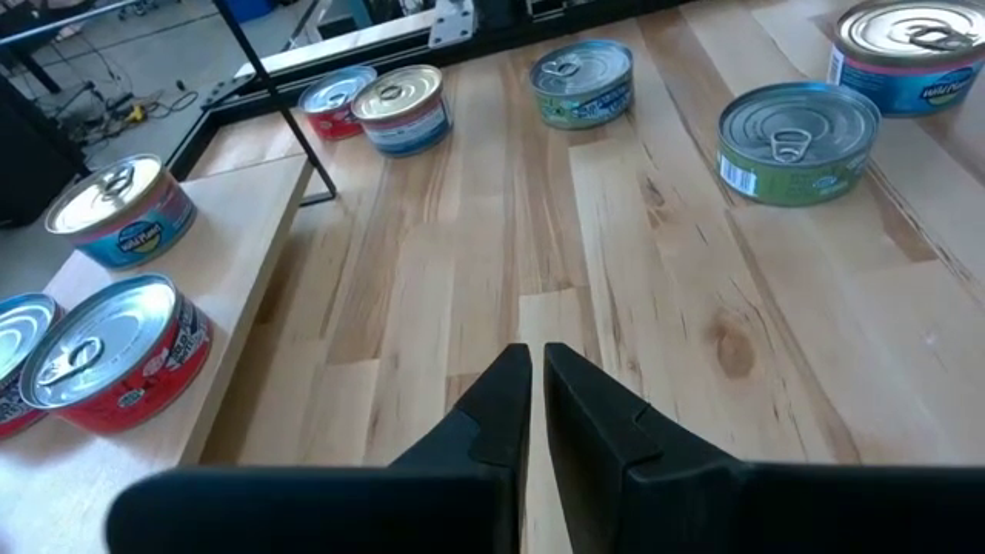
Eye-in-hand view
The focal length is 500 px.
The real-world width of the silver-lidded tin at <582, 74> is close to 76 mm.
The red-labelled tin at <114, 362> has a depth from the camera of 250 mm.
Relative to the camera, the green-labelled can at <798, 128> sits at a depth of 297 mm.
